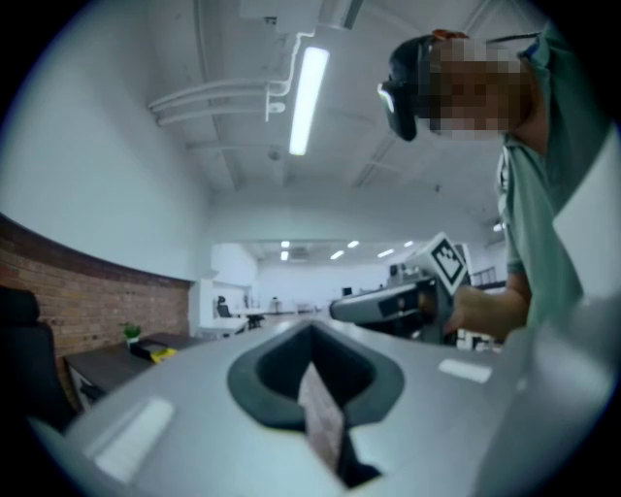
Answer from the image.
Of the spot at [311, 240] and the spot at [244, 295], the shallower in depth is the spot at [311, 240].
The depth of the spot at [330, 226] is 2.75 m.
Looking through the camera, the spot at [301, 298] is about 4.77 m away.
